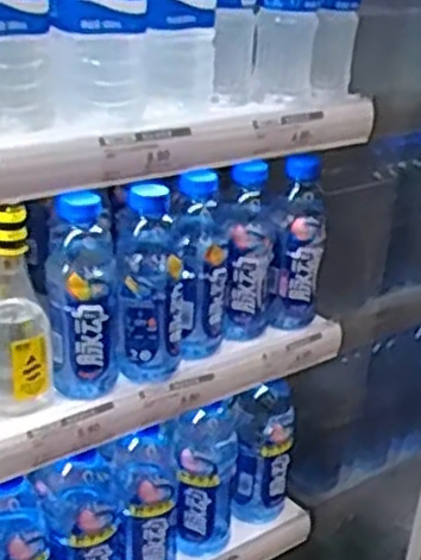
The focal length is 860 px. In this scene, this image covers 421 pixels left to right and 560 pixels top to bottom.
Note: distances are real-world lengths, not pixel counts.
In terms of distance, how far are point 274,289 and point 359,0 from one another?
1.097 ft

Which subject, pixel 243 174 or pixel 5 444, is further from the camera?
pixel 243 174

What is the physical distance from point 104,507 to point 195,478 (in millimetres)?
146

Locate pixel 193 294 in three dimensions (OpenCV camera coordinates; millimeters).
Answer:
(-19, 18, 956)

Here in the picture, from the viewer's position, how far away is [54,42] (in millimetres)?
765

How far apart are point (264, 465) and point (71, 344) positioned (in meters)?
0.411

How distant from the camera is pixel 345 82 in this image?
988mm

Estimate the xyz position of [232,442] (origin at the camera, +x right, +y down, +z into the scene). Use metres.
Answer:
(0.029, 0.219, 1.130)

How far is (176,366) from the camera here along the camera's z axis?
0.953 m

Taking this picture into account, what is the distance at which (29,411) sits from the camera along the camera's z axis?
901 mm

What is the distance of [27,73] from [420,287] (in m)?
0.685

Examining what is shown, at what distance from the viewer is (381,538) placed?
4.587ft

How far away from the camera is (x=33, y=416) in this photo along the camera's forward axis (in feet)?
2.891

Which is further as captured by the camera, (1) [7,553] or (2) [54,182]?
(1) [7,553]

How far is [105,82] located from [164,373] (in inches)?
12.73

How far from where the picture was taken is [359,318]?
115.8cm

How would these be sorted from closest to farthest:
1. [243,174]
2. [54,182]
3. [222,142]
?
[54,182]
[222,142]
[243,174]

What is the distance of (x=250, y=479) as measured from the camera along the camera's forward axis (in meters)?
1.171

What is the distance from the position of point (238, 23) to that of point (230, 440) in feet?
1.719

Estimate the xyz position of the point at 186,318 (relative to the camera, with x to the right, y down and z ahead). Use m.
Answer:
(-0.027, 0.044, 0.960)

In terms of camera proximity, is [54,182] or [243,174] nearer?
[54,182]

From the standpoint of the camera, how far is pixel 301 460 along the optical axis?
1249 mm

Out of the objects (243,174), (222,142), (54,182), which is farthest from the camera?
(243,174)
